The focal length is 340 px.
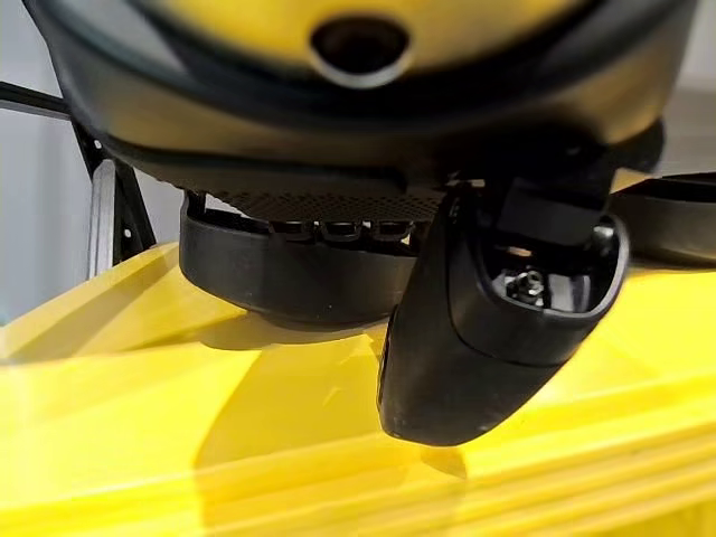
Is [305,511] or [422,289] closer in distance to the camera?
[422,289]

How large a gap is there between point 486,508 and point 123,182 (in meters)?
0.657

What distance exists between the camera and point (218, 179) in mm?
63

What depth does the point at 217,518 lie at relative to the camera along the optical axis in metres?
0.121

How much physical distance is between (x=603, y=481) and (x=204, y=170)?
173 mm

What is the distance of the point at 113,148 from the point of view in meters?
0.061

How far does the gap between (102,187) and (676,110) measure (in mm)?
667

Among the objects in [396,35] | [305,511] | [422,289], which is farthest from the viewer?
[305,511]

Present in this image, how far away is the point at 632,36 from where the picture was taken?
1.67 inches

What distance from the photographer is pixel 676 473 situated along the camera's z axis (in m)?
0.141

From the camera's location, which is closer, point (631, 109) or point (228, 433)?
point (631, 109)

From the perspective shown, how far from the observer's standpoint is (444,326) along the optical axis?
0.215ft

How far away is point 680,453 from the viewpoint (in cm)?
14.0

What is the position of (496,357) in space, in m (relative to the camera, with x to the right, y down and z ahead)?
(0.023, 0.014, 0.062)

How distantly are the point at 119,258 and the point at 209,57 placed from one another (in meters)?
0.604

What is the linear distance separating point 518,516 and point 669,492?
72 millimetres

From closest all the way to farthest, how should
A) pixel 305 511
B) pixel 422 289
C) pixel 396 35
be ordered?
pixel 396 35 < pixel 422 289 < pixel 305 511

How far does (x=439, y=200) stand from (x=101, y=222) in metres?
0.610

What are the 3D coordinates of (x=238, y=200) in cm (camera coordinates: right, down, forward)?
(-3.1, -1.8, 7.7)

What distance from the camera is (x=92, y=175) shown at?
20.76 inches

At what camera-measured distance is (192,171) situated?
61 mm

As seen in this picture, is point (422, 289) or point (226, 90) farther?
point (422, 289)

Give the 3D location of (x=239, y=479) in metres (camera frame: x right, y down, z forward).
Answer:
(-0.049, 0.072, 0.124)
